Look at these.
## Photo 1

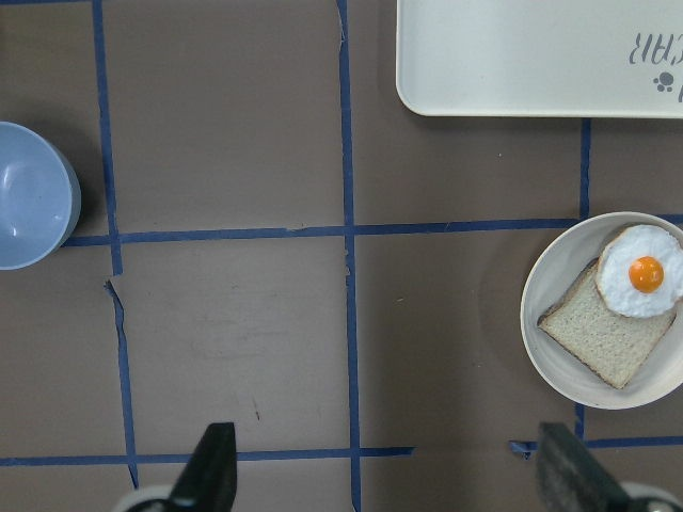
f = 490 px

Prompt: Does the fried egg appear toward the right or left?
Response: right

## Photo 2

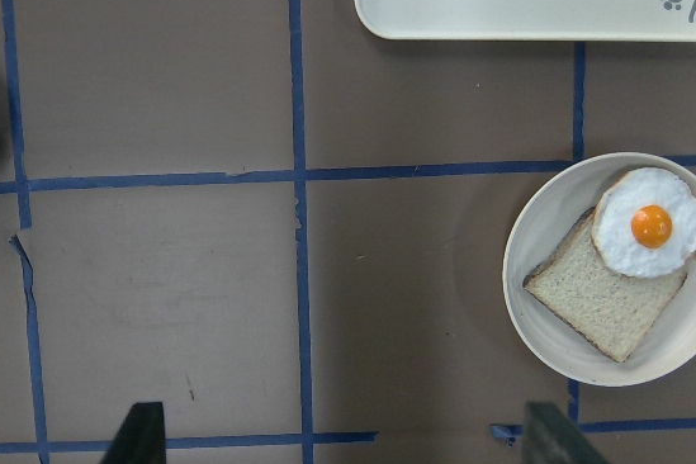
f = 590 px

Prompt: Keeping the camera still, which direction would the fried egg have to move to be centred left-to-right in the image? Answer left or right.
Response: left

